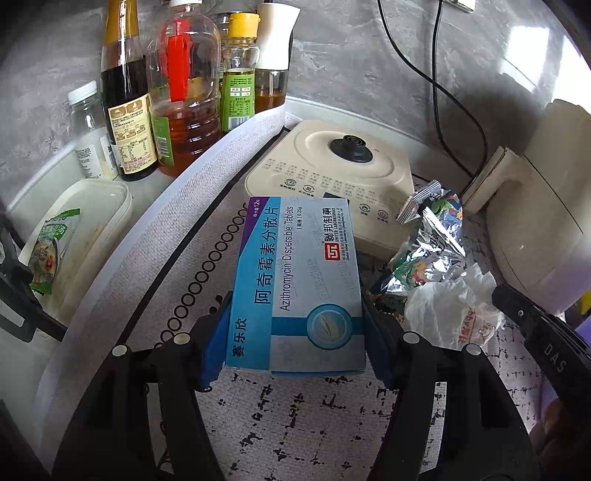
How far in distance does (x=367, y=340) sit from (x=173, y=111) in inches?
9.54

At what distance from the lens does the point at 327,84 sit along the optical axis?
0.29 meters

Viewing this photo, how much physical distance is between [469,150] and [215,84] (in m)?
0.38

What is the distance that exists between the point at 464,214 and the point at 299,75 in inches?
13.27

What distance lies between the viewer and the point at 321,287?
107 millimetres

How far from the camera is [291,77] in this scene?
301mm

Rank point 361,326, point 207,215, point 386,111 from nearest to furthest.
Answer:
point 361,326
point 207,215
point 386,111

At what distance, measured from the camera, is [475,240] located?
0.24m

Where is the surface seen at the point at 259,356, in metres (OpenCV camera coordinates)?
(-0.015, 0.052, 0.088)

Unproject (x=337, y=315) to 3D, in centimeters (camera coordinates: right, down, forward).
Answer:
(1.9, 3.6, 9.9)

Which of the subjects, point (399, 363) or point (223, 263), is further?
point (223, 263)

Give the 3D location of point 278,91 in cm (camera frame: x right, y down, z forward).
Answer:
(-2.3, -20.3, 27.3)

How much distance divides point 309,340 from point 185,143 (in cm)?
22.0

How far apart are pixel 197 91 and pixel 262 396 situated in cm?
26.1

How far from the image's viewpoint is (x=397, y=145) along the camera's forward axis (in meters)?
0.31

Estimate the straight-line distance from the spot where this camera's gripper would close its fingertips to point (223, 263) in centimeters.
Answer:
7.2

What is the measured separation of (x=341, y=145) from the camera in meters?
0.26

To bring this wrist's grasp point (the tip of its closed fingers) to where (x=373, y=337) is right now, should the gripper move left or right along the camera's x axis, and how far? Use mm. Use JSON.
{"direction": "right", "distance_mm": 33}

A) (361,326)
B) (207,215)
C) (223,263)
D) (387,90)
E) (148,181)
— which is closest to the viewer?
(361,326)

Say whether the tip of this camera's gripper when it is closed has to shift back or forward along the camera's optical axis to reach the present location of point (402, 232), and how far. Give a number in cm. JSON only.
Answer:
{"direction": "forward", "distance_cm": 5.3}

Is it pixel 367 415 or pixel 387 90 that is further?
pixel 387 90

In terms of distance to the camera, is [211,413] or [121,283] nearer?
[211,413]

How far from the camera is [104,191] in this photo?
7.17 inches

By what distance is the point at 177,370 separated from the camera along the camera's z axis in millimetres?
57

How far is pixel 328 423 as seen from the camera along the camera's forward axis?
10.6cm

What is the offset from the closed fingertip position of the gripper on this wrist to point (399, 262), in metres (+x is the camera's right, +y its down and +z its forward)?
(0.074, -0.017, 0.018)

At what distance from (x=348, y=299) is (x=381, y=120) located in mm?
317
